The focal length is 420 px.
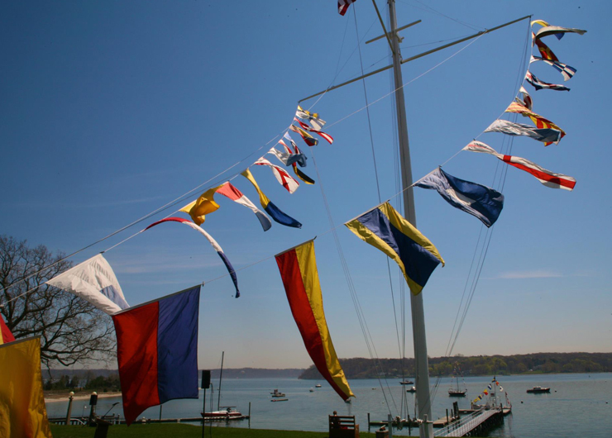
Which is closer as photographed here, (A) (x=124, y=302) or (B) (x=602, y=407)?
(A) (x=124, y=302)

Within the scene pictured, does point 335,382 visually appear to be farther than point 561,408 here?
No

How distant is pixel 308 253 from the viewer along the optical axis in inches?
282

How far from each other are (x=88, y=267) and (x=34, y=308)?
71.4 ft

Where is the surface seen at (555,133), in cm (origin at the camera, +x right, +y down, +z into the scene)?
(535, -184, 906)

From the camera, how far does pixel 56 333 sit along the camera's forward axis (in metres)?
24.2

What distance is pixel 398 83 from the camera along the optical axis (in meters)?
10.5

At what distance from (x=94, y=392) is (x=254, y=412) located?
45.9 metres

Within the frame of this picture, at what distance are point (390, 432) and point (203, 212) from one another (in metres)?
6.42

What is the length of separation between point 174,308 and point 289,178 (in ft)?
13.8

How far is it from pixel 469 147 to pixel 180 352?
6.90 m

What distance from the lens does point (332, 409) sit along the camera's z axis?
217ft

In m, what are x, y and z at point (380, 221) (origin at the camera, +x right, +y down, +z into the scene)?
(1.37, 0.05, 7.72)

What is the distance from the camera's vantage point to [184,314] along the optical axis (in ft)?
20.3

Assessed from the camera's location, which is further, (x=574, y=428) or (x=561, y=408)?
(x=561, y=408)

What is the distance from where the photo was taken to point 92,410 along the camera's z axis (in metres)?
22.0

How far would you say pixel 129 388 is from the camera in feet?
18.2

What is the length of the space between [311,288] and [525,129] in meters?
6.11

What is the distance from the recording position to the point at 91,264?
6.25 m

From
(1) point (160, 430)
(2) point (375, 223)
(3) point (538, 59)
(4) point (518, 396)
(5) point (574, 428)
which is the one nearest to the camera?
(2) point (375, 223)

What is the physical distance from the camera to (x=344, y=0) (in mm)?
9656

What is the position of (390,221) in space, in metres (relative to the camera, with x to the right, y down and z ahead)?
(1.55, 0.04, 7.72)

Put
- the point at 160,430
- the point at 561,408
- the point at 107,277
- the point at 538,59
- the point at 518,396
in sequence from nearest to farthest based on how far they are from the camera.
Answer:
the point at 107,277 < the point at 538,59 < the point at 160,430 < the point at 561,408 < the point at 518,396
